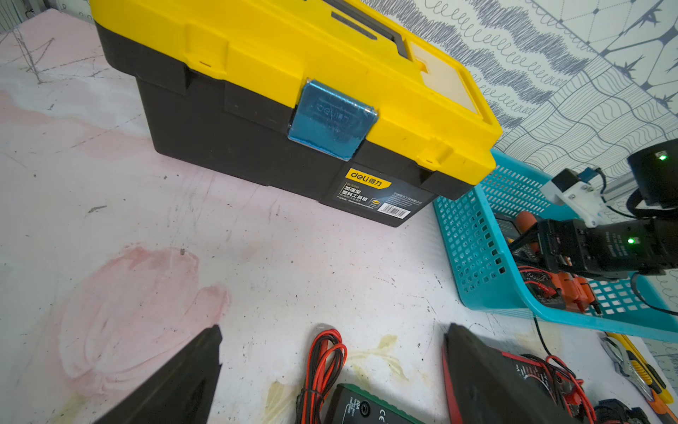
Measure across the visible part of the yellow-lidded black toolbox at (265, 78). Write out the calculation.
Actual size ≈ 33.2 cm
Edges: (95, 25), (490, 149)
Apparent size = √((490 − 95)² + (149 − 25)²) = 414 px
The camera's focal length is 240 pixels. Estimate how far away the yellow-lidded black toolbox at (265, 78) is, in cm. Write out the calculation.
Distance = focal length × actual size ÷ apparent size = 240 × 33.2 ÷ 414 = 19.2 cm
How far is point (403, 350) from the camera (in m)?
0.27
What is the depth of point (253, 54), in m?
0.17
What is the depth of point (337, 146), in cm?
22.5
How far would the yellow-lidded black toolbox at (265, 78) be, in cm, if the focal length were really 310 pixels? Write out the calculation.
Distance = focal length × actual size ÷ apparent size = 310 × 33.2 ÷ 414 = 24.9 cm
